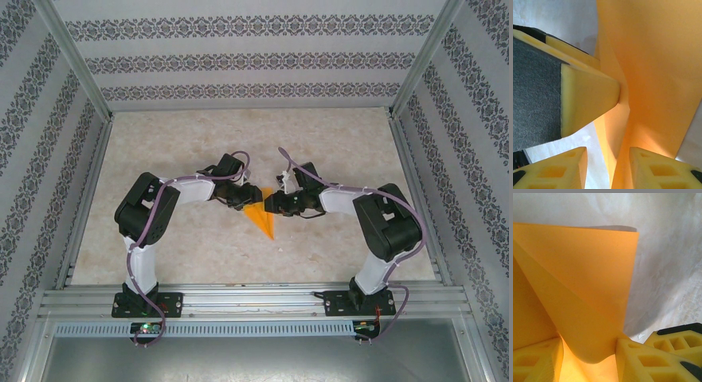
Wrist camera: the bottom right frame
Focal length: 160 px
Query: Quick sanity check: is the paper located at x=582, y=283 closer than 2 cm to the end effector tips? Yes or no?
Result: No.
